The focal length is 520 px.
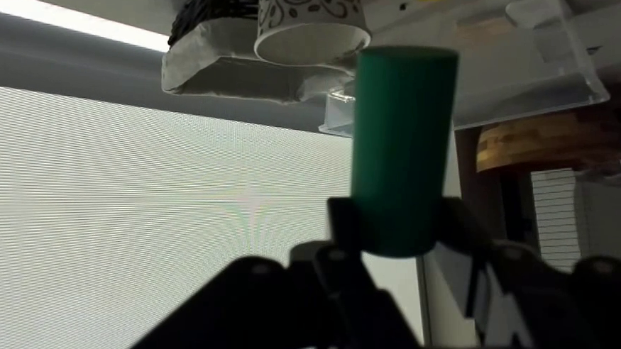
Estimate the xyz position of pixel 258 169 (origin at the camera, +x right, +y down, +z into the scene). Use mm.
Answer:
(-85, -9, 842)

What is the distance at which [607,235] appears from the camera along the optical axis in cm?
127.4

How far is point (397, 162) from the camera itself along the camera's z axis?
144 mm

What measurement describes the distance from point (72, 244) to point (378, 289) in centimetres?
59.6

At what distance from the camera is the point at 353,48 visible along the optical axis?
410mm

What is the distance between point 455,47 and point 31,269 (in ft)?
1.978

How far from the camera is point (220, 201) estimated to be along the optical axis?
782mm

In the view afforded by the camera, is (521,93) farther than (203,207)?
No

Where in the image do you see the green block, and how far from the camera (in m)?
(403, 141), 0.142 m

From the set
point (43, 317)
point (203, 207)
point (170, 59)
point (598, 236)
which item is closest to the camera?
point (170, 59)

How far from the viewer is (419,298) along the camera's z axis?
112.8 centimetres

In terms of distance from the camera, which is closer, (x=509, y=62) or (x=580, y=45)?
(x=580, y=45)

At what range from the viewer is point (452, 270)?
0.153 metres

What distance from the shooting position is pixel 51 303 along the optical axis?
592 mm

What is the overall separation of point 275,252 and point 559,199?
83.5cm

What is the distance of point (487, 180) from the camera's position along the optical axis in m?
1.216

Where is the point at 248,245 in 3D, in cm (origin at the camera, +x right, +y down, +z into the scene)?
(-9.7, 11.2, 81.0)

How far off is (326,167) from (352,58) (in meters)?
0.456
